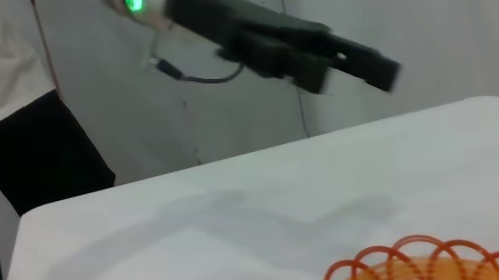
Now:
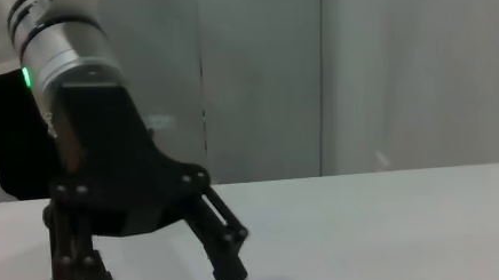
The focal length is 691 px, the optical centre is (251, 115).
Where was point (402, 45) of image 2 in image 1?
[366, 30]
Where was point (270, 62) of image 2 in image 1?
[247, 74]
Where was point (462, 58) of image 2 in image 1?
[422, 29]
